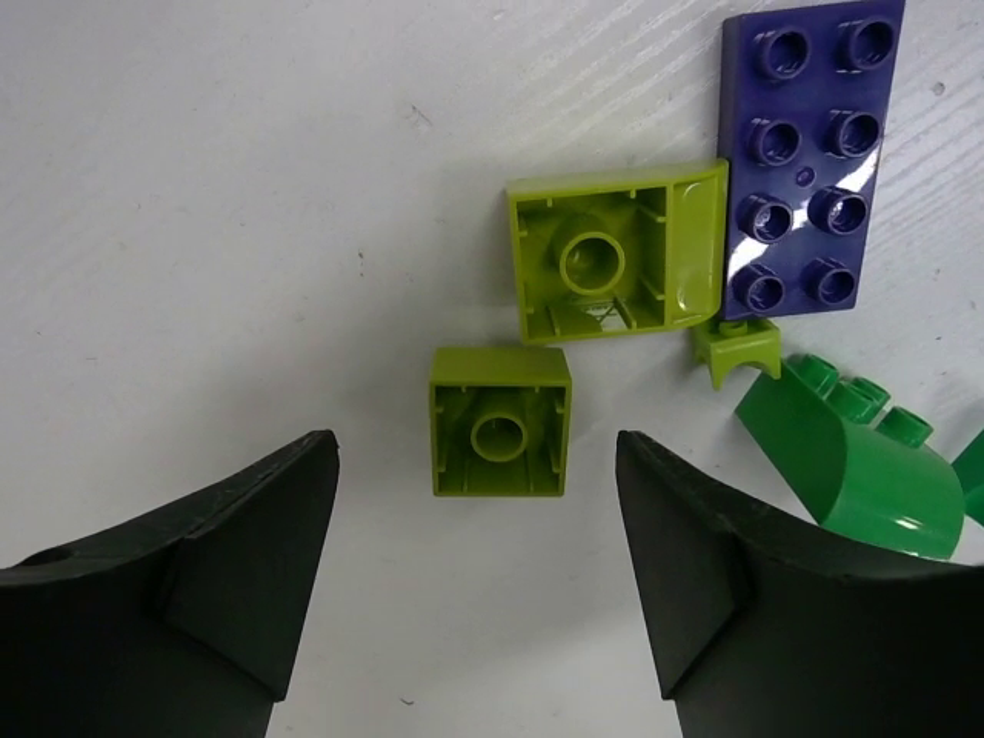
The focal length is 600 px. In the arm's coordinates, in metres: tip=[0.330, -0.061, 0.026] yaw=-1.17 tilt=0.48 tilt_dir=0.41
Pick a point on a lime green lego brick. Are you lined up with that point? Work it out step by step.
Lime green lego brick: pixel (500, 400)
Spot straight below the gripper: (472, 443)
Gap right in the image: about 0.008 m
Gap up in the image: about 0.015 m
Image right, in the arm's axes = (cos(yaw), sin(yaw)) = (cos(-1.17), sin(-1.17)) = (0.390, -0.921)
Image up, in the arm's axes = (-sin(yaw), cos(yaw)) = (0.921, 0.390)
Move = gap right * image right + gap up * image up = 0.008 * (0.390, -0.921) + 0.015 * (0.921, 0.390) = (0.017, -0.002) m
Goal = tip + move = (0.330, -0.061) + (0.017, -0.002) = (0.347, -0.063) m
Length of the move = sqrt(0.017^2 + (-0.002)^2) = 0.017 m
Lined up (within 0.02 m)? 0.017 < 0.02, so yes
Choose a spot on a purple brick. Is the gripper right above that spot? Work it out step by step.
Purple brick: pixel (804, 69)
Spot straight below the gripper: (472, 443)
Gap right in the image: about 0.067 m
Gap up in the image: about 0.084 m
Image right, in the arm's axes = (cos(yaw), sin(yaw)) = (cos(-1.17), sin(-1.17)) = (0.390, -0.921)
Image up, in the arm's axes = (-sin(yaw), cos(yaw)) = (0.921, 0.390)
Move = gap right * image right + gap up * image up = 0.067 * (0.390, -0.921) + 0.084 * (0.921, 0.390) = (0.103, -0.029) m
Goal = tip + move = (0.330, -0.061) + (0.103, -0.029) = (0.433, -0.090) m
Length of the move = sqrt(0.103^2 + (-0.029)^2) = 0.107 m
Lined up (within 0.02 m)? 0.107 >= 0.02, so no
